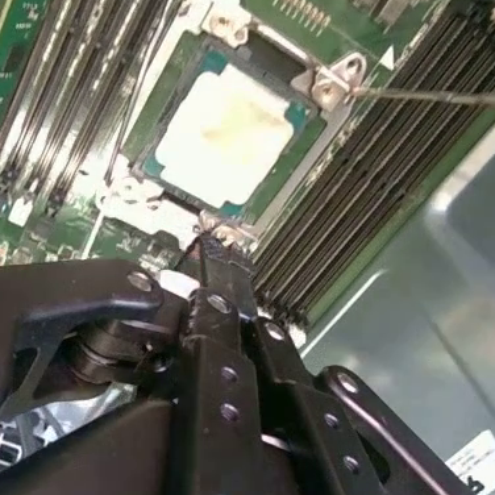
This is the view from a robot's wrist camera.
Straight-line distance, the thin locking lever at pixel (429,96) to the cpu at pixel (224,137) in centimetres? Digits only.
7.9
Looking at the picture, what's the actual width of the cpu at pixel (224,137) in centimetres? Digits only.
4.3
Need depth of the cpu at pixel (224,137) from the camera. Answer in centimetres. Digits only.
19.9
